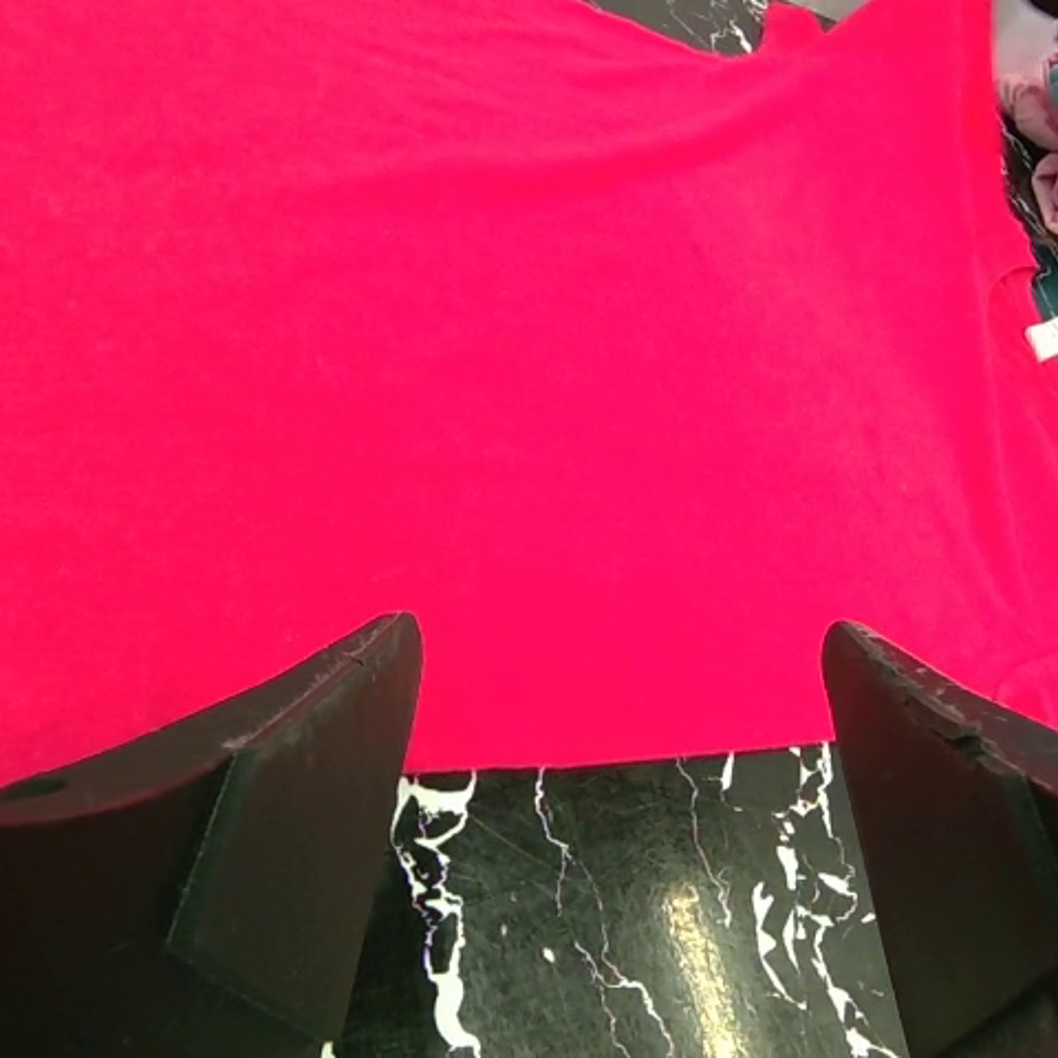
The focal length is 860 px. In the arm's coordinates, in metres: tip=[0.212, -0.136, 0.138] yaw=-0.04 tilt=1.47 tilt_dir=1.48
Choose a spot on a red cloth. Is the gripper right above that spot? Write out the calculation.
Red cloth: at (578, 340)
Going straight down, the gripper lands at: (424, 831)
Offset right in the image ≈ 0.034 m
Offset up in the image ≈ 0.211 m
Image right, in the arm's axes = (cos(yaw), sin(yaw)) = (cos(-0.04), sin(-0.04)) = (0.999, -0.040)
Image up, in the arm's axes = (-sin(yaw), cos(yaw)) = (0.040, 0.999)
Move = offset right × image right + offset up × image up = 0.034 × (0.999, -0.040) + 0.211 × (0.040, 0.999) = (0.042, 0.209) m
New position = tip + move = (0.212, -0.136) + (0.042, 0.209) = (0.254, 0.073) m
Length of the move = √(0.042² + 0.209²) = 0.213 m
Lined up (within 0.02 m)? 0.213 ≥ 0.02, so no
